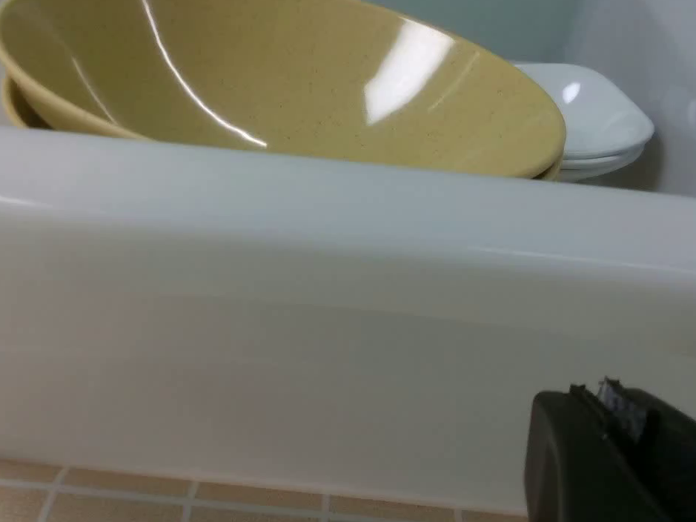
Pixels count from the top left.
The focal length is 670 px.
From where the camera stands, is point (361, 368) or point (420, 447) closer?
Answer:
point (361, 368)
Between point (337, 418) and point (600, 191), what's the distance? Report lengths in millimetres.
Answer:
approximately 93mm
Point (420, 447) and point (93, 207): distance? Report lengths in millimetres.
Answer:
approximately 118mm
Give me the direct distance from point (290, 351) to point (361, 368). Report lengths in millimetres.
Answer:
approximately 18mm
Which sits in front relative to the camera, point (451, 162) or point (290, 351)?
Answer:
point (290, 351)
